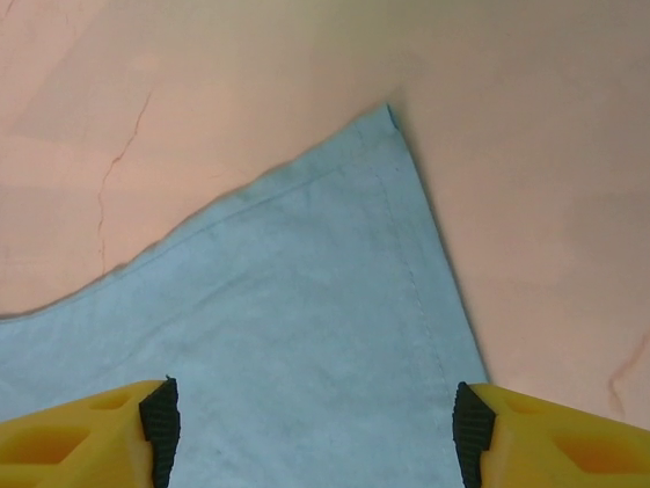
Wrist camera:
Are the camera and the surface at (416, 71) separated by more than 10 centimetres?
Yep

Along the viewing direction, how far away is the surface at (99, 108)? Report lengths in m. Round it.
0.26 metres

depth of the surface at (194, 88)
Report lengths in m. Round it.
0.22 metres

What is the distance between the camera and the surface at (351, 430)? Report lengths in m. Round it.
0.18 metres

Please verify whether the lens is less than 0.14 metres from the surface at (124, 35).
Nope

